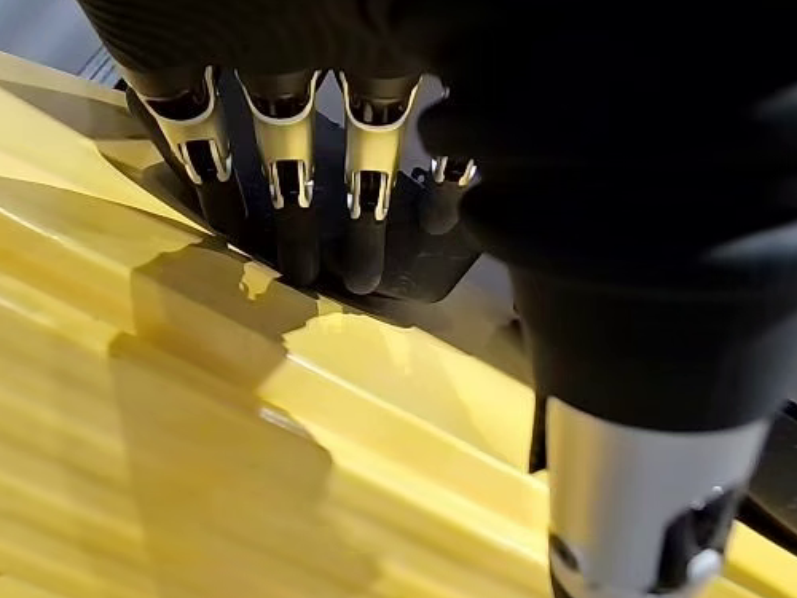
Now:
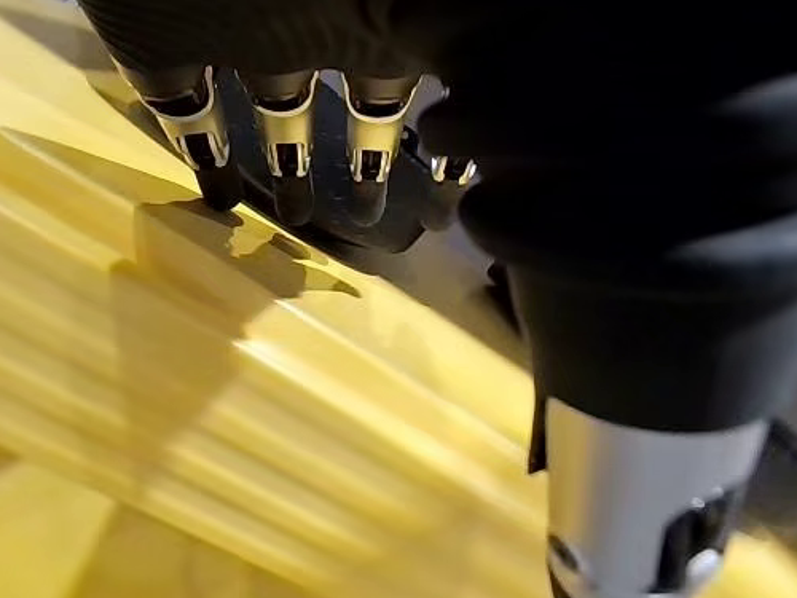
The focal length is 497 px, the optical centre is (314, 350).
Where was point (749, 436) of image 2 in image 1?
on the gripper
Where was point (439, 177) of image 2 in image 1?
on the gripper
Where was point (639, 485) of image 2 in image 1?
on the gripper
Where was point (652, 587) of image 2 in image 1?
on the gripper
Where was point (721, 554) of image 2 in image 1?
on the gripper
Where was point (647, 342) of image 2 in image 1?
on the gripper
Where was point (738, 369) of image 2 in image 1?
on the gripper
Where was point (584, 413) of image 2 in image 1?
on the gripper
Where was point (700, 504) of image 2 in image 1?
on the gripper
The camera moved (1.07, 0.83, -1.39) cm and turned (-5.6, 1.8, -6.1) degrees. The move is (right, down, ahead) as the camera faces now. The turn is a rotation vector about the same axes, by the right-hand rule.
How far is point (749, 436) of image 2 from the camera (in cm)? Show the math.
Match in image 1: it moves with the camera, so can't triangulate
Depth ~ 6.1 cm
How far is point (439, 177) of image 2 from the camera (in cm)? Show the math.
Match in image 1: it moves with the camera, so can't triangulate
Depth ~ 18.1 cm
